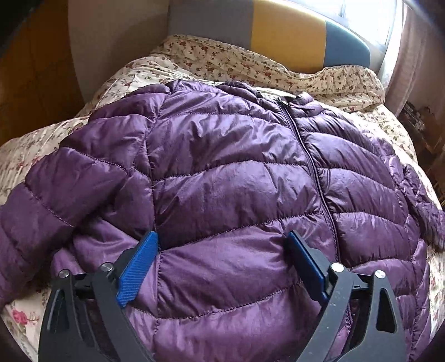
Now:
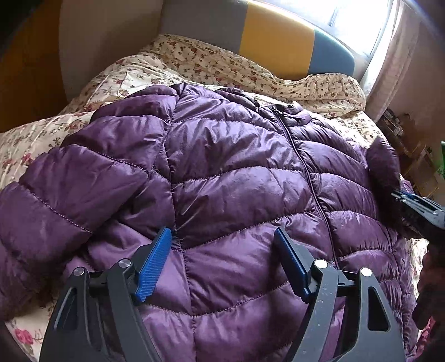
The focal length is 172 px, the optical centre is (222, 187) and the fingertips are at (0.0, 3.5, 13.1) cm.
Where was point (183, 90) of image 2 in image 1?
[176, 87]
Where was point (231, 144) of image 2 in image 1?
[220, 137]
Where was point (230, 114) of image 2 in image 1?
[224, 107]
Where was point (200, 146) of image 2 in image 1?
[185, 141]
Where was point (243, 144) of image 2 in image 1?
[235, 137]
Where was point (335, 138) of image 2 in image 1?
[348, 129]
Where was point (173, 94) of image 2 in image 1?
[165, 92]
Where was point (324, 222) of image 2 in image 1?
[329, 226]
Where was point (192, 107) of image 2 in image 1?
[181, 102]
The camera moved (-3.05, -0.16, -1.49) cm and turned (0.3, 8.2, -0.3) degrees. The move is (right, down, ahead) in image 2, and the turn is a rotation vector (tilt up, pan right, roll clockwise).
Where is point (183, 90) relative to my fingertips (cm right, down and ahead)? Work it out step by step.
Match in image 1: (176, 87)
Lens distortion: large, but it mostly cancels out here
Without the rotation = (176, 87) rotated by (-0.3, -8.2, 0.3) degrees = (149, 83)
Parallax in x = 149 - 183 = -34 px
Pixels from centre = 149 - 222 = -73 px
Depth = (focal length × move right - pixels from centre × move ahead) / parallax = (172 × (-3.05) - (-73) × (-1.49)) / (-34) = (-524.6 - 108.77) / (-34) = -633.37 / (-34) = 18.6 cm
Right of the camera ≈ -4.8 cm
Down from the camera ≈ -12.0 cm
Offset = (right, down, depth) - fingertips = (-4.8, -12.0, 18.6) - (0.0, 3.5, 13.1) = (-4.8, -15.5, 5.5) cm
If I closed now, would that point be between the fingertips? no
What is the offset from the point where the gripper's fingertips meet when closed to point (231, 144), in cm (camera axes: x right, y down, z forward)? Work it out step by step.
Match in image 1: (220, 137)
Lens distortion: small
Without the rotation = (220, 137) rotated by (-0.3, -8.2, 0.3) degrees = (195, 137)
Parallax in x = 195 - 231 = -36 px
Pixels from centre = 195 - 222 = -27 px
Depth = (focal length × move right - pixels from centre × move ahead) / parallax = (172 × (-3.05) - (-27) × (-1.49)) / (-36) = (-524.6 - 40.23) / (-36) = -564.83 / (-36) = 15.7 cm
Right of the camera = (x - centre x) × depth / focal length = (231 - 222) × 15.7 / 172 = 0.8 cm
Down from the camera = (y - centre y) × depth / focal length = (144 - 187) × 15.7 / 172 = -3.9 cm
Offset = (right, down, depth) - fingertips = (0.8, -3.9, 15.7) - (0.0, 3.5, 13.1) = (0.8, -7.4, 2.6) cm
If I closed now, would that point be between the fingertips? no
